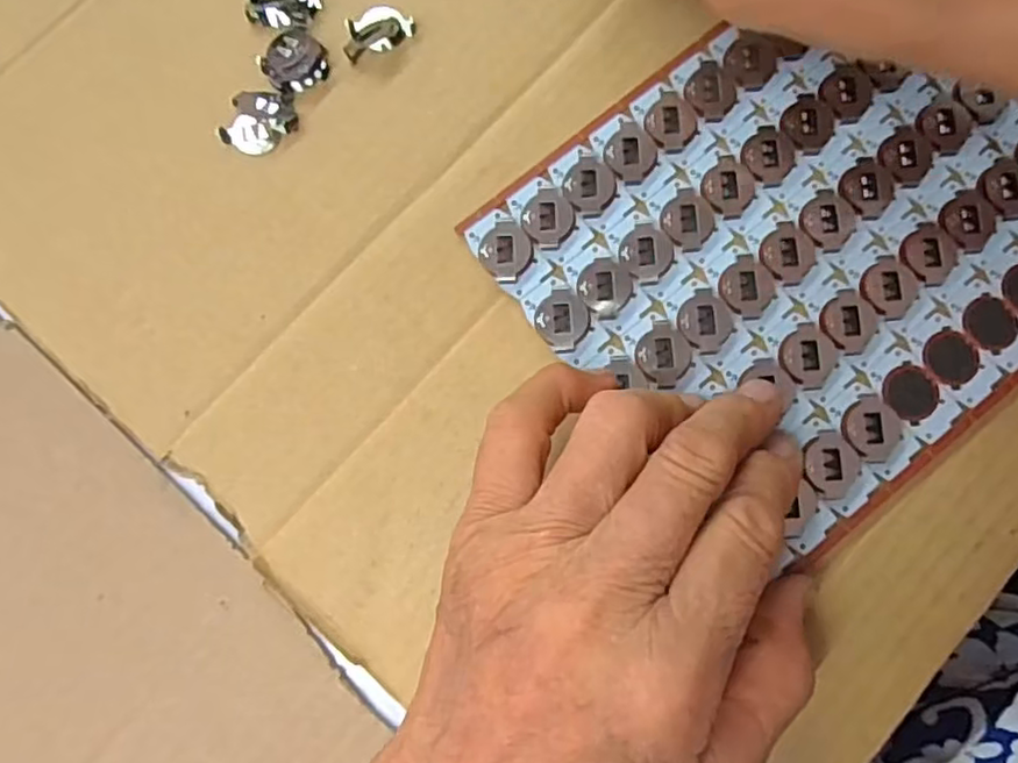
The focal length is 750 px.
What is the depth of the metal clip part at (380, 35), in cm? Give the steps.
Endpoints: (343, 48), (415, 21)
Actual size ≈ 2.7 cm
Apparent size = √((415 - 343)² + (48 - 21)²) = 77 px
Distance from the camera = focal length × actual size / apparent size = 750 × 2.7 / 77 = 26.3 cm
